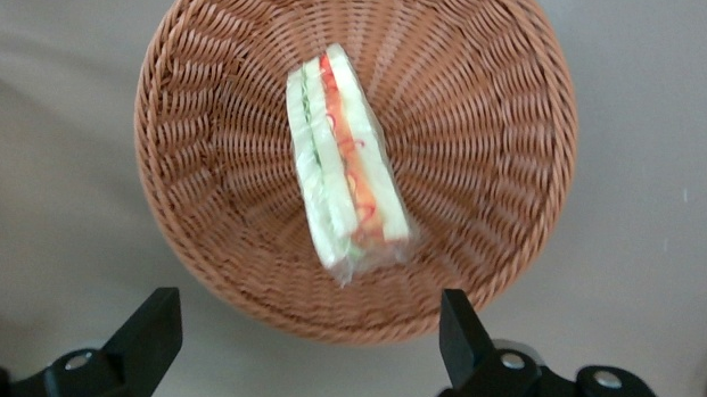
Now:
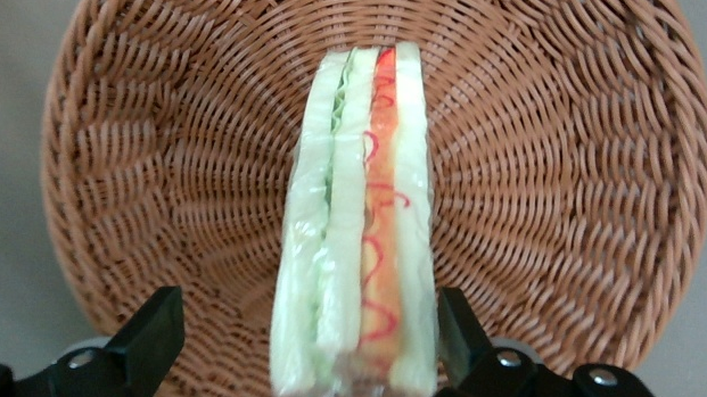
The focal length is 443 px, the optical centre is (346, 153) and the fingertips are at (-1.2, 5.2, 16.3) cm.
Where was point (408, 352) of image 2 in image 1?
[387, 221]
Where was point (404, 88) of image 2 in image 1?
[339, 76]
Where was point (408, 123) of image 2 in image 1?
[347, 97]
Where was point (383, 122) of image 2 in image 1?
[332, 104]
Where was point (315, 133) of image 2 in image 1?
[298, 128]
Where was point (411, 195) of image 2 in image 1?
[363, 138]
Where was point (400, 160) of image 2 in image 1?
[350, 121]
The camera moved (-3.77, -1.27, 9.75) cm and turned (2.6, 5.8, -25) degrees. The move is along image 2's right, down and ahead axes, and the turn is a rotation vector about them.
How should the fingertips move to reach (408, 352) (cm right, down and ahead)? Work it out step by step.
Same point in image 1: (387, 221)
Lens distortion: small
Without the rotation = (387, 221) rotated by (-2.6, -5.8, 25) degrees = (306, 242)
Shift in y = 242 - 352 = -110 px
Pixels from centre = 242 - 153 = 89 px
Depth = (focal length · move down - pixels from centre · move ahead) / shift = (443 · (-1.27) - 89 · 9.75) / (-110) = (-562.61 - 867.75) / (-110) = -1430.36 / (-110) = 13.0 cm
Right of the camera = (x - centre x) · depth / focal length = (408 - 346) · 13.0 / 443 = 1.8 cm
Down from the camera = (y - centre y) · depth / focal length = (352 - 153) · 13.0 / 443 = 5.8 cm
Offset = (right, down, depth) - fingertips = (1.8, 5.8, 13.0) - (-1.2, 5.2, 16.3) = (3.0, 0.6, -3.3) cm
If I closed now, would that point be between the fingertips? maybe
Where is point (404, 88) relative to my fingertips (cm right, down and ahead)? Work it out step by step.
Same point in image 1: (339, 76)
Lens distortion: small
Without the rotation = (339, 76) rotated by (-2.6, -5.8, 25) degrees = (324, 90)
Shift in x = 324 - 404 = -80 px
Pixels from centre = 324 - 346 = -22 px
Depth = (focal length · move right - pixels from centre · move ahead) / shift = (443 · (-3.77) - (-22) · 9.75) / (-80) = (-1670.11 - (-214.5)) / (-80) = -1455.61 / (-80) = 18.2 cm
Right of the camera = (x - centre x) · depth / focal length = (404 - 346) · 18.2 / 443 = 2.4 cm
Down from the camera = (y - centre y) · depth / focal length = (88 - 153) · 18.2 / 443 = -2.7 cm
Offset = (right, down, depth) - fingertips = (2.4, -2.7, 18.2) - (-1.2, 5.2, 16.3) = (3.6, -7.9, 1.9) cm
If I closed now, would that point be between the fingertips? no
